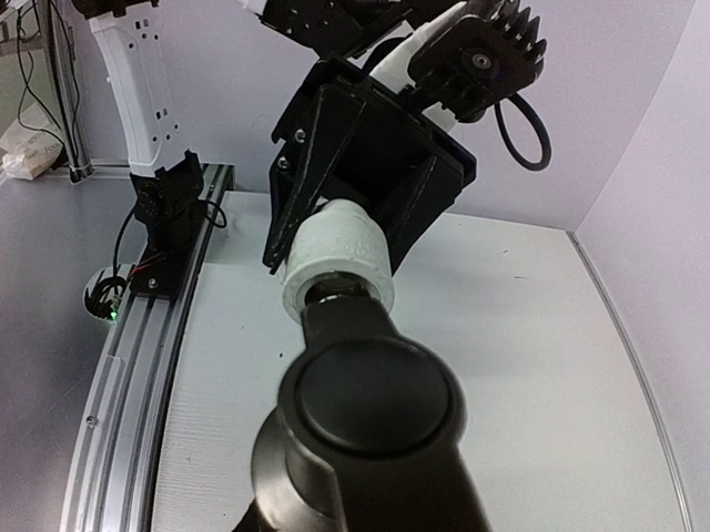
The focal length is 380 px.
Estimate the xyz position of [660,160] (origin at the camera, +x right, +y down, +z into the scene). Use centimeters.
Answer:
(58.8, -20.0, 53.0)

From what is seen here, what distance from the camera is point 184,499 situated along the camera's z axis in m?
0.314

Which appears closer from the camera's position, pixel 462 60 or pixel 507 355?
pixel 462 60

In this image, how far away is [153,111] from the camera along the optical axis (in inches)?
14.03

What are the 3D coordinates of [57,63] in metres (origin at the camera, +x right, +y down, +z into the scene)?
(-0.475, -0.334, 0.439)

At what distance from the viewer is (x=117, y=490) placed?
29.2 centimetres

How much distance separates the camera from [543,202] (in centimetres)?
71.7

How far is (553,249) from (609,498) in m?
0.479

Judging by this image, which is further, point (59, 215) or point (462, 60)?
point (59, 215)

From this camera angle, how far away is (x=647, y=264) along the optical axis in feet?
1.852

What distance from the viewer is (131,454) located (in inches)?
12.68

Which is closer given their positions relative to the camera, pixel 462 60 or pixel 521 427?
pixel 462 60

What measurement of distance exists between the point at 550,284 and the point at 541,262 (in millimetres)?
55

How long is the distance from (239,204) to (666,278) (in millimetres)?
770

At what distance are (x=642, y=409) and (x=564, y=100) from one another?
1.773ft

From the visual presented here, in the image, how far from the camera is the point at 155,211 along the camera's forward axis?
42.1cm

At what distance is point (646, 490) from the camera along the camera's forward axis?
14.25 inches

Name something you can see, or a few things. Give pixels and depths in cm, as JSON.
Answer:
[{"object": "fitting", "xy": [333, 261], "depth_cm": 11.7}]
